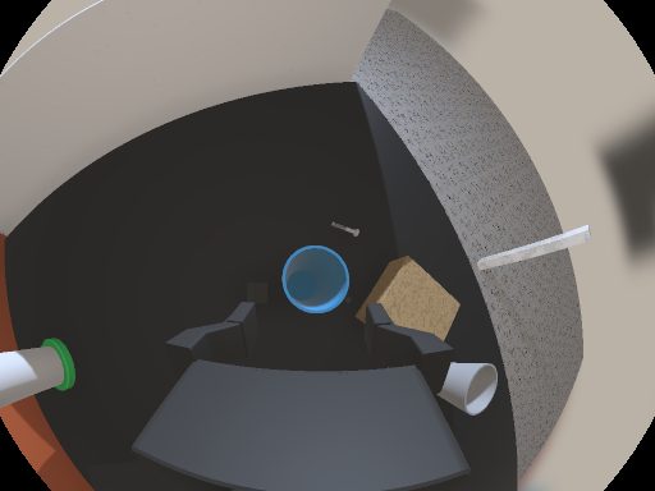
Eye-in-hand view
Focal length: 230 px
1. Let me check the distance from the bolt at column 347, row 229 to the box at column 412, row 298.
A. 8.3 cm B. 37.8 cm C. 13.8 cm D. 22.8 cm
C. 13.8 cm
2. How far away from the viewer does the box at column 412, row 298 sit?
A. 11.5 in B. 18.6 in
A. 11.5 in
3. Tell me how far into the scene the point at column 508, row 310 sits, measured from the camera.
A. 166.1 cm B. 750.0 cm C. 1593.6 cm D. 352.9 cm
A. 166.1 cm
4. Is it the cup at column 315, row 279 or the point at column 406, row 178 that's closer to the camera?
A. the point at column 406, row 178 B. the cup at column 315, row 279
B. the cup at column 315, row 279
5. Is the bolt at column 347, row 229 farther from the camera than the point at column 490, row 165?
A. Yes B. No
B. No
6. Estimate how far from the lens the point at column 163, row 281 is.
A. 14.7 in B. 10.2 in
B. 10.2 in
